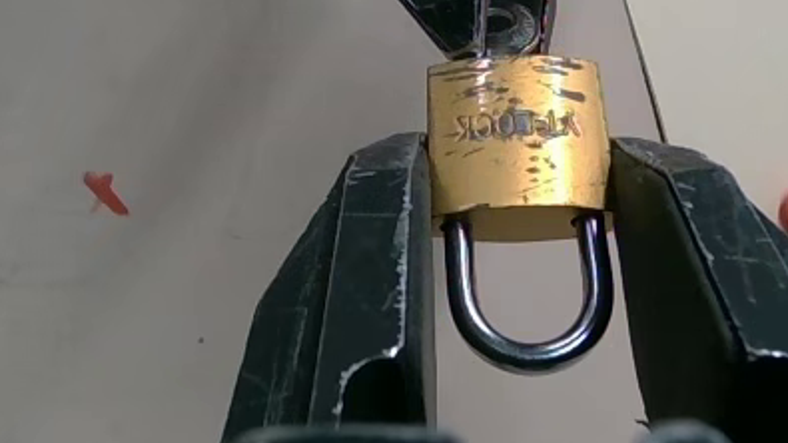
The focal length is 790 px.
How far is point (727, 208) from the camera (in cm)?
7.6
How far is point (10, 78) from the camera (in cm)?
22.2
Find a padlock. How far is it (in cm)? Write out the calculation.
Position in the image: (519, 142)
Edge pixels: (517, 56), (522, 371)
Apparent size = sqrt((522 - 517)^2 + (371 - 56)^2) = 315 px
Actual size ≈ 4.1 cm
Distance = focal length * actual size / apparent size = 790 * 4.1 / 315 = 10.3 cm
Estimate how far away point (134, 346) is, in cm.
20.6
